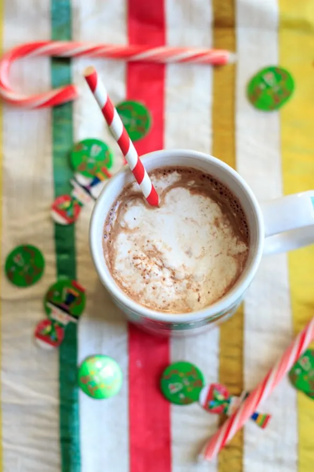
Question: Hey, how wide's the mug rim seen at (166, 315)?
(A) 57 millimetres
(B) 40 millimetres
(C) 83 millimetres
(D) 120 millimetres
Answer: C

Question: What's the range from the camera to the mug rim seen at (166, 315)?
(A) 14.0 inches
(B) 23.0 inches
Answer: A

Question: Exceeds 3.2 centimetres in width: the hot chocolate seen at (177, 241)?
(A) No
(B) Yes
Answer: B

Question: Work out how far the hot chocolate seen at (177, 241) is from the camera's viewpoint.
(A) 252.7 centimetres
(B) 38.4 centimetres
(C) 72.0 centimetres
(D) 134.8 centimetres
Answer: B

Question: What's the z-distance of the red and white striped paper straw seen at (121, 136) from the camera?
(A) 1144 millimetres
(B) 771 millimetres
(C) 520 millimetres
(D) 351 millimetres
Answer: D

